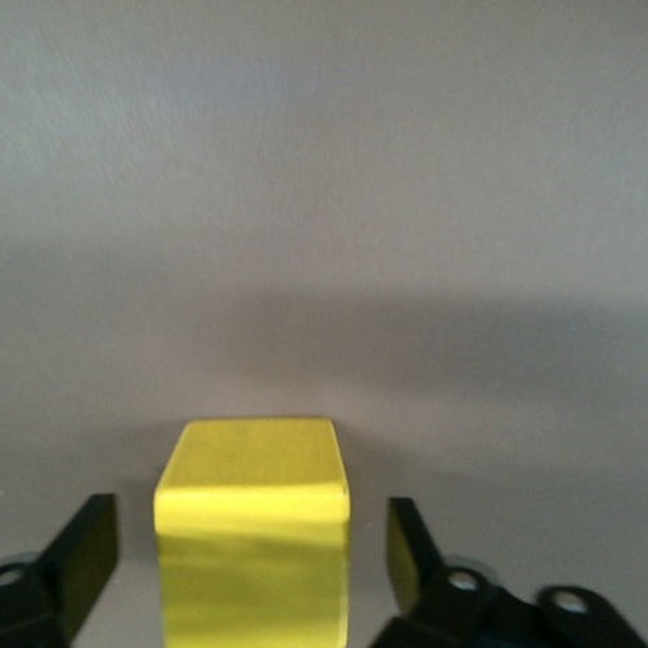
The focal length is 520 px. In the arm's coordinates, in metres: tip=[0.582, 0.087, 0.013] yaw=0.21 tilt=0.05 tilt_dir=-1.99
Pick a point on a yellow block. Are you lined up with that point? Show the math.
Yellow block: pixel (253, 500)
Spot straight below the gripper: (256, 516)
Gap right in the image ≈ 0.002 m
Gap up in the image ≈ 0.020 m
Image right, in the arm's axes = (cos(yaw), sin(yaw)) = (cos(0.21), sin(0.21)) = (0.978, 0.208)
Image up, in the arm's axes = (-sin(yaw), cos(yaw)) = (-0.208, 0.978)
Move = gap right · image right + gap up · image up = 0.002 · (0.978, 0.208) + 0.020 · (-0.208, 0.978) = (-0.002, 0.020) m
Target = tip + move = (0.582, 0.087) + (-0.002, 0.020) = (0.580, 0.107) m
Length of the move = √((-0.002)² + 0.020²) = 0.02010 m
Lined up (within 0.02 m)? 0.02010 ≥ 0.02, so no
